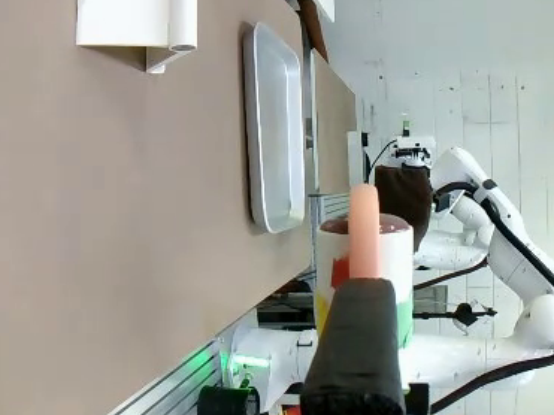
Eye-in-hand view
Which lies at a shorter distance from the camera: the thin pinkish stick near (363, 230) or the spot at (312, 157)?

the thin pinkish stick near (363, 230)

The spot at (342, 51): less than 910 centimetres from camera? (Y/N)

Y

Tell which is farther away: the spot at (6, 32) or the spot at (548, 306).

the spot at (548, 306)

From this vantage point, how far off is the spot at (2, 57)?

36.0 centimetres

